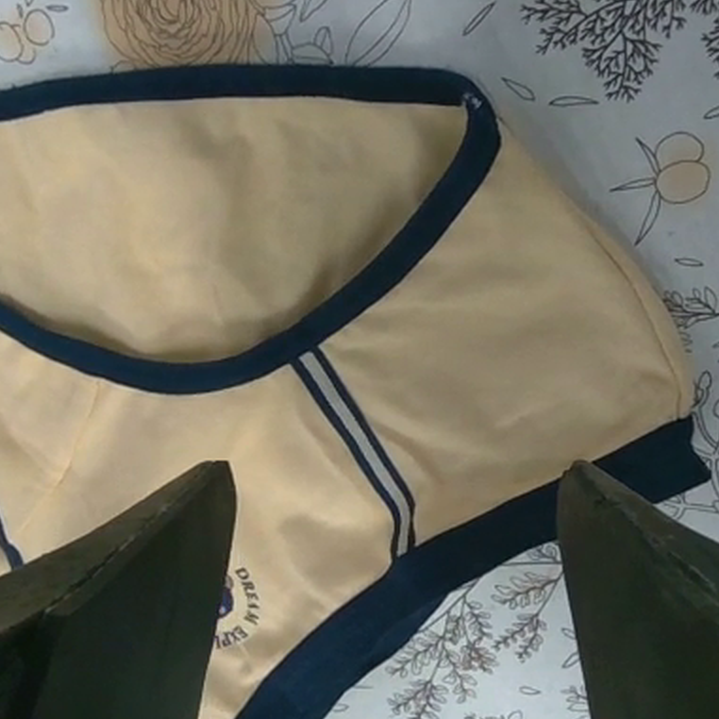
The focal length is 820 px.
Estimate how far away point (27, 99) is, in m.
0.20
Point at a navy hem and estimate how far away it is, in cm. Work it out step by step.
Position in the image: (208, 82)
Edge pixels: (175, 68), (175, 393)
Size in pixels = 393 - 68 = 325 px
Physical size ≈ 8.1 cm
Depth = focal length × physical size / size in pixels = 820 × 8.1 / 325 = 20.4 cm
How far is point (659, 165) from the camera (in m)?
0.17
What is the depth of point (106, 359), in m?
0.22
